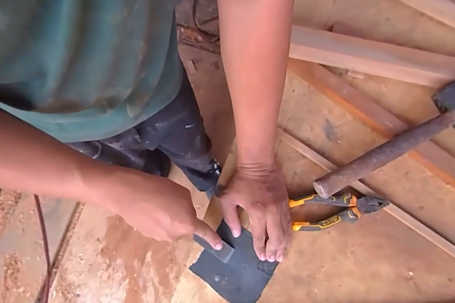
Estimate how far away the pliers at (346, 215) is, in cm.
42.8
